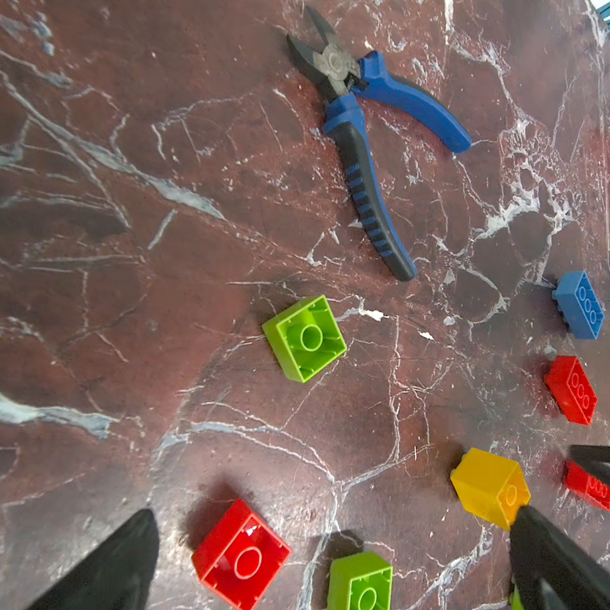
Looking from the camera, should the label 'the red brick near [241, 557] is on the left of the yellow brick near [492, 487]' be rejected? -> no
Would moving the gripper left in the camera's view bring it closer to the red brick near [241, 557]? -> yes
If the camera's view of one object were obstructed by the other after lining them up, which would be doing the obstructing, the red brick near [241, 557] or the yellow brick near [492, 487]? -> the red brick
